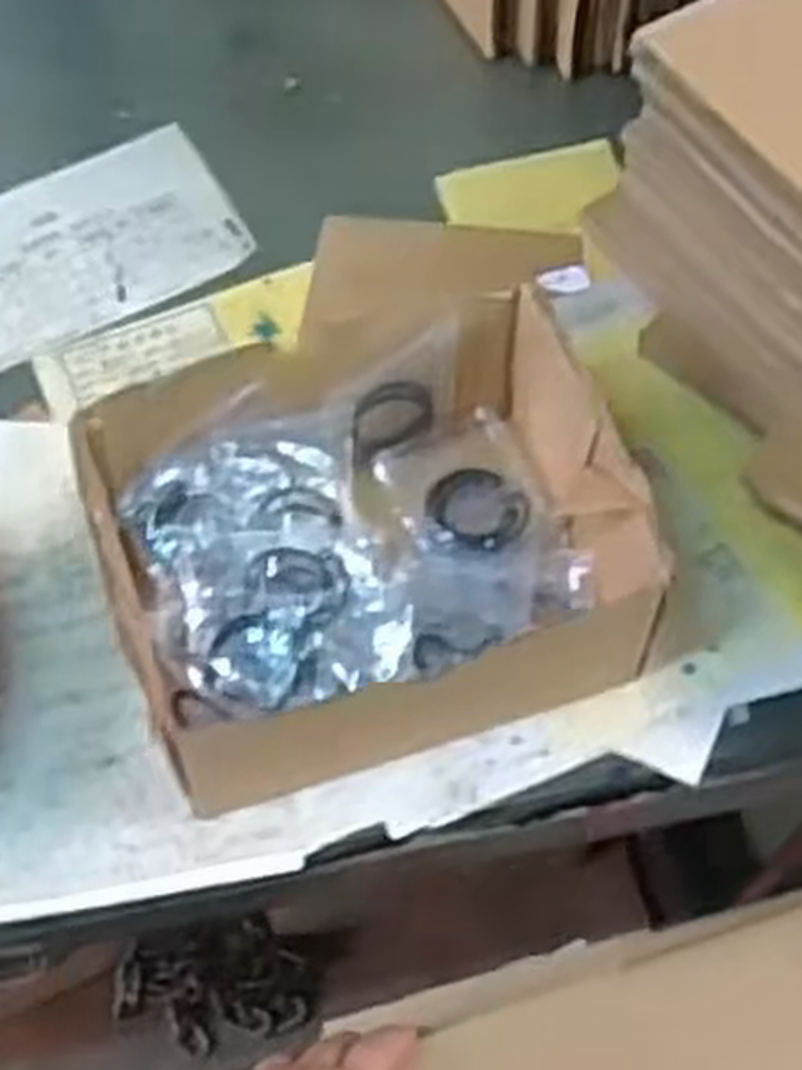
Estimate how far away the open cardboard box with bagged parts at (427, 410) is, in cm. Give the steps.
Opposite edges: (102, 586), (619, 431)
True size ≈ 22.6 cm
Apparent size = √((619 - 102)² + (586 - 431)²) = 540 px
Focal length ≈ 1390 px
Depth = focal length × true size / apparent size = 1390 × 22.6 / 540 = 58.2 cm
